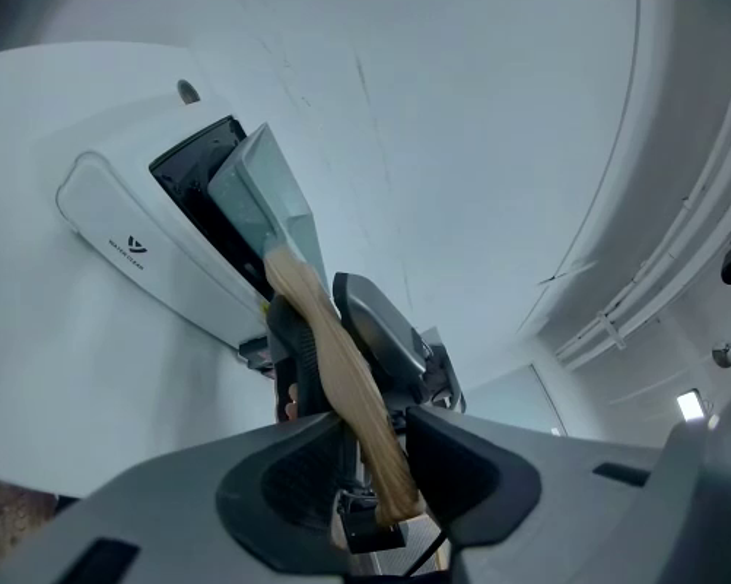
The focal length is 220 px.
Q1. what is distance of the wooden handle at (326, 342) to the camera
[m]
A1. approx. 0.096 m

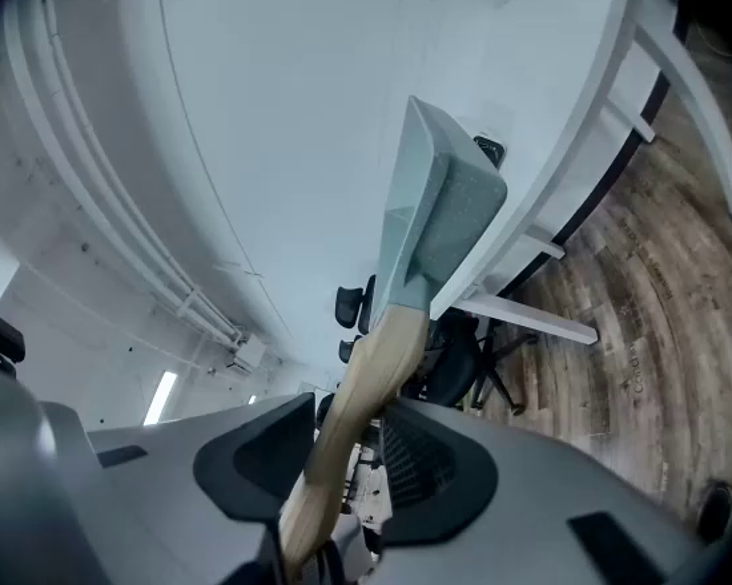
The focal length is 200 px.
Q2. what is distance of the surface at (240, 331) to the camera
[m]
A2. approx. 3.061 m

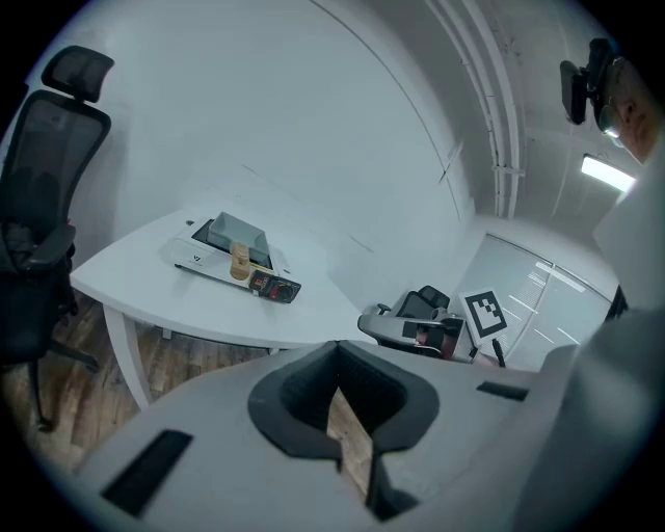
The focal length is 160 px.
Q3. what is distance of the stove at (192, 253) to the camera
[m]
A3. approx. 0.275 m

